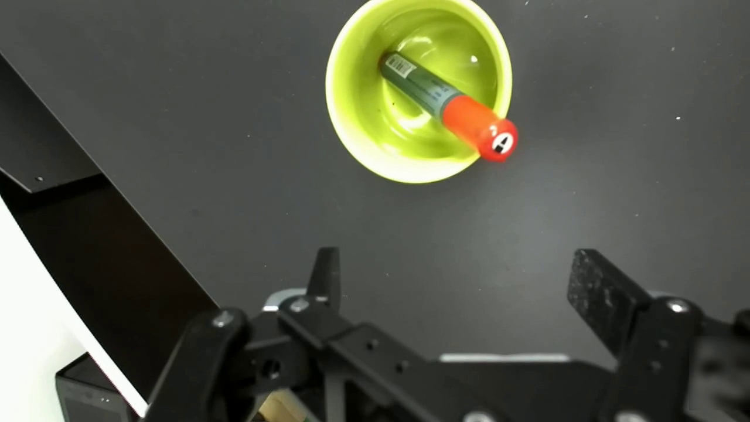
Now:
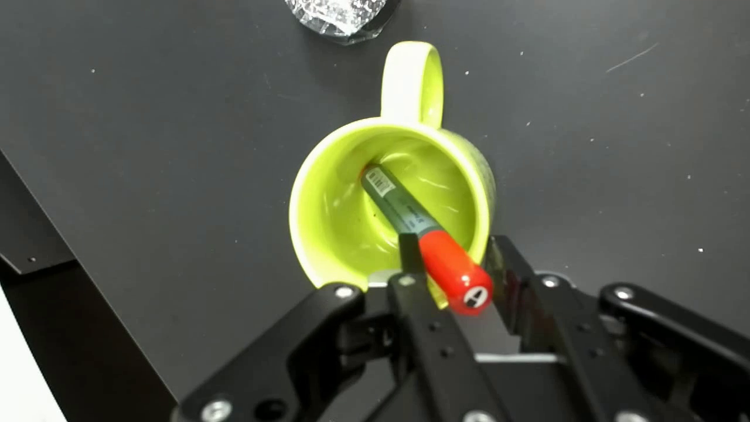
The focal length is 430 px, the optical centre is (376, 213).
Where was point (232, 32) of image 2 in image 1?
out of view
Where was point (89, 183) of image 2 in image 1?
[98, 87]
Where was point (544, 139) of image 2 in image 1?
[541, 19]
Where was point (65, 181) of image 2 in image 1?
[73, 87]
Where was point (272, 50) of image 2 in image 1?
out of view
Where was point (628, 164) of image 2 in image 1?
[618, 40]
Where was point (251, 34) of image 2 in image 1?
out of view
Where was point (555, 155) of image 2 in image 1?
[551, 35]
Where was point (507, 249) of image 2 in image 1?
on the gripper
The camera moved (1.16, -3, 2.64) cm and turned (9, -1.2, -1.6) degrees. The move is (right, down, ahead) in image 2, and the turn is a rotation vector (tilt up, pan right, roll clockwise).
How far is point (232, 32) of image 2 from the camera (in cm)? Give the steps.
In image 1: out of view, so can't triangulate
Depth by eye ~ 29.6 cm
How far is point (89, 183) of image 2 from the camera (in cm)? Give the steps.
In image 1: (98, 87)
Lens distortion: small
With the camera's turn undone = (98, 87) rotated by (-9, 1.2, 1.6) degrees = (122, 152)
Disparity in x = 122 - 89 = 33 px
Pixels from centre = 122 - 376 = -254 px
Depth = (focal length * move right - pixels from centre * move ahead) / disparity = (430 * 1.16 - (-254) * 2.64) / 33 = (498.8 - (-670.56)) / 33 = 1169.36 / 33 = 35.4 cm
